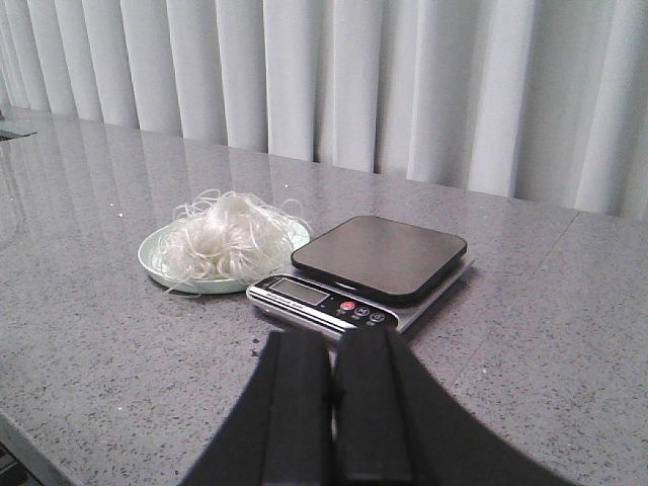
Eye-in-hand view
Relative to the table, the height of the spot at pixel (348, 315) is 2.3 cm.
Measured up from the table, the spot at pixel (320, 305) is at 2.3 cm.
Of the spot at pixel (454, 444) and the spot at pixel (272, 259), the spot at pixel (454, 444) is higher.
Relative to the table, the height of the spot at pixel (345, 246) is 3.7 cm.
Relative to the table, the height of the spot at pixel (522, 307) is 0.0 cm.
